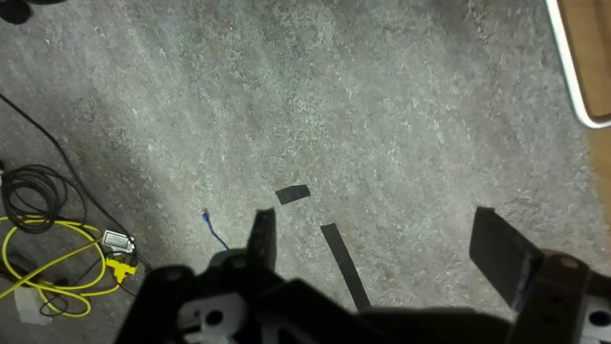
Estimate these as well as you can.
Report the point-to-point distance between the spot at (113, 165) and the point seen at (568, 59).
Roughly 1.229 meters
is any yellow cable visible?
Yes, on the left side.
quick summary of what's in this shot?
A black gripper seen over a mottled grey floor with dark tape-like strips, coiled black and yellow cables on the left, a small blue cable end near the gripper, and a white-edged brown object at the top right.
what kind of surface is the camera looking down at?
It's a mottled grey floor.
